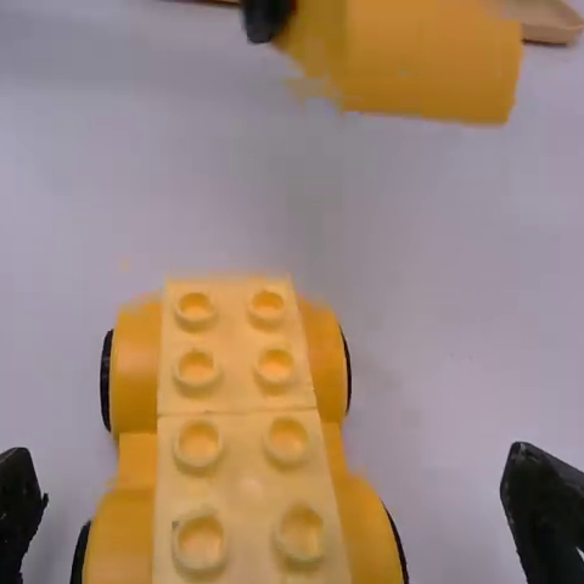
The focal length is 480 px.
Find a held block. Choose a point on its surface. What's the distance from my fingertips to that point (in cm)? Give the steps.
Where the fingertips would meet: pixel (271, 472), depth: about 9.5 cm
Held block: pixel (425, 62), depth: about 7.3 cm
Ahead = object depth - fingertip depth = 7.3 - 9.5 = -2.2 cm
Right of the fingertips: about 2.3 cm
Down from the fingertips: about -7.1 cm
Distance = sqrt(ahead^2 + right^2 + down^2) = sqrt((-2.2)^2 + 2.3^2 + (-7.1)^2) = 7.8 cm
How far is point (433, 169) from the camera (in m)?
0.239
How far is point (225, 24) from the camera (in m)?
0.342
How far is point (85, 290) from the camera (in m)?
0.163
